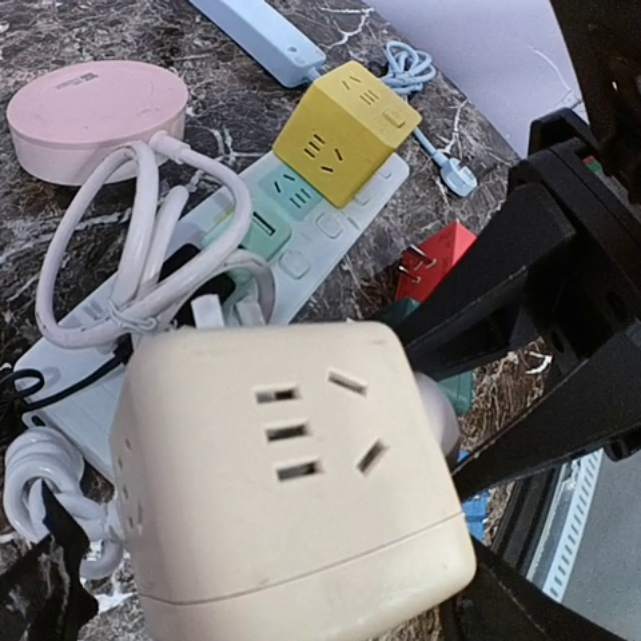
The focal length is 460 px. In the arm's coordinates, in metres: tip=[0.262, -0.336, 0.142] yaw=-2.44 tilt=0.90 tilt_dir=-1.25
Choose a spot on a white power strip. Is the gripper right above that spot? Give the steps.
White power strip: at (337, 241)
Spot straight below the gripper: (269, 565)
Offset right in the image ≈ 0.092 m
Offset up in the image ≈ 0.162 m
Image right, in the arm's axes = (cos(yaw), sin(yaw)) = (cos(-2.44), sin(-2.44)) = (-0.764, -0.645)
Image up, in the arm's axes = (-sin(yaw), cos(yaw)) = (0.645, -0.764)
Move = offset right × image right + offset up × image up = 0.092 × (-0.764, -0.645) + 0.162 × (0.645, -0.764) = (0.034, -0.183) m
New position = tip + move = (0.262, -0.336) + (0.034, -0.183) = (0.296, -0.519) m
Length of the move = √(0.034² + (-0.183)²) = 0.186 m
Lined up (within 0.02 m)? 0.186 ≥ 0.02, so no
